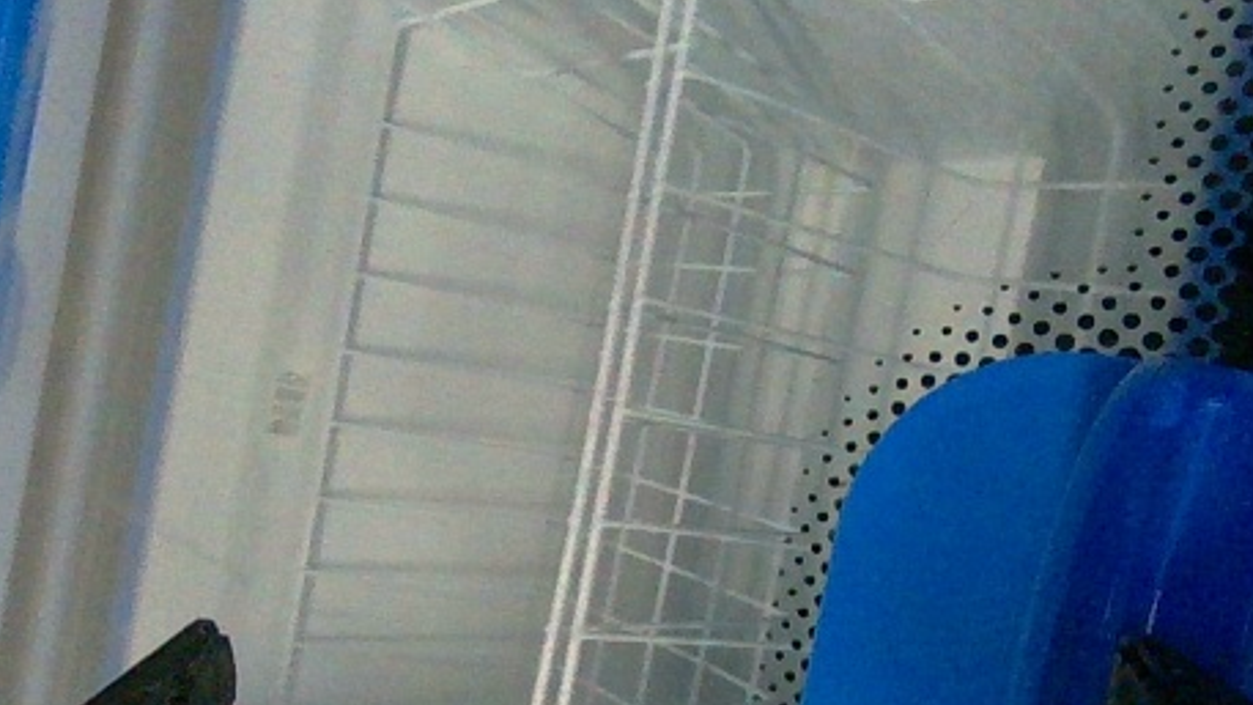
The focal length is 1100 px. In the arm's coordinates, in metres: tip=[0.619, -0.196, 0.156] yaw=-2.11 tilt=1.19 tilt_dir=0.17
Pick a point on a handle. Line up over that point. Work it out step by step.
Handle: pixel (977, 695)
Going straight down, the gripper lands at: (895, 680)
Gap right in the image ≈ 0.010 m
Gap up in the image ≈ -0.002 m
Image right, in the arm's axes = (cos(yaw), sin(yaw)) = (cos(-2.11), sin(-2.11)) = (-0.513, -0.858)
Image up, in the arm's axes = (-sin(yaw), cos(yaw)) = (0.858, -0.513)
Move = gap right × image right + gap up × image up = 0.010 × (-0.513, -0.858) + (-0.002) × (0.858, -0.513) = (-0.007, -0.008) m
Target = tip + move = (0.619, -0.196) + (-0.007, -0.008) = (0.612, -0.204) m
Length of the move = √((-0.007)² + (-0.008)²) = 0.011 m
Lined up before moving (within 0.02 m)? 0.011 < 0.02, so yes
